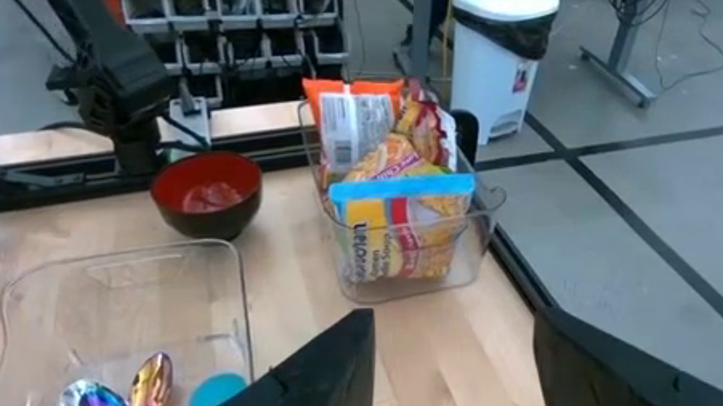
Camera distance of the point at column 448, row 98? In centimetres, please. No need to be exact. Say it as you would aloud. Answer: Two hundred forty-two centimetres
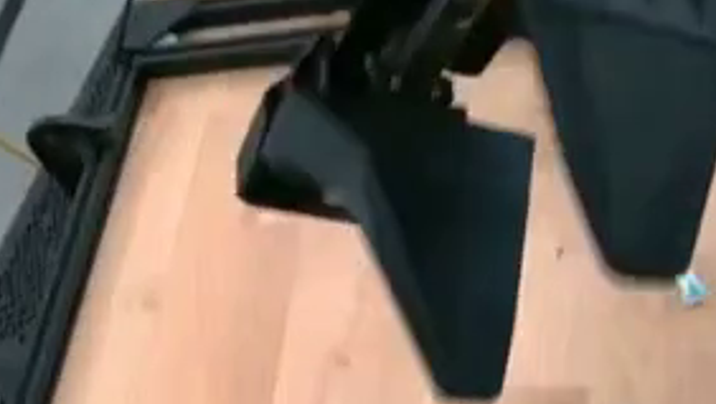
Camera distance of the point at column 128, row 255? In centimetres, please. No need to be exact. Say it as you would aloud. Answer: Sixty centimetres
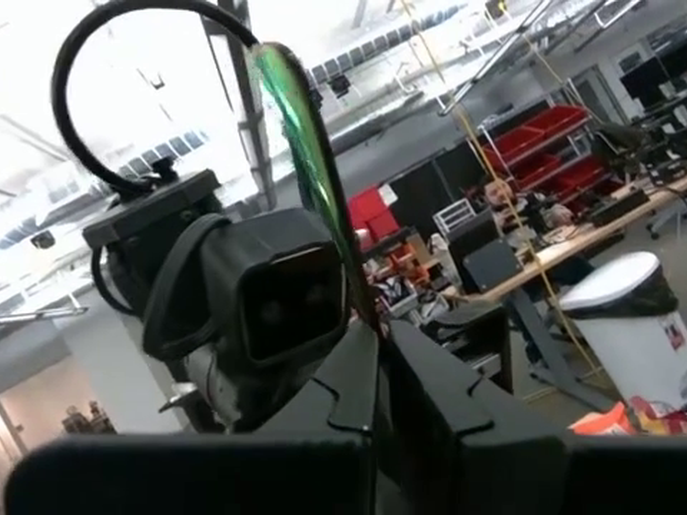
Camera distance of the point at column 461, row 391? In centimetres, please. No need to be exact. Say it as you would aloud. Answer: Seven centimetres
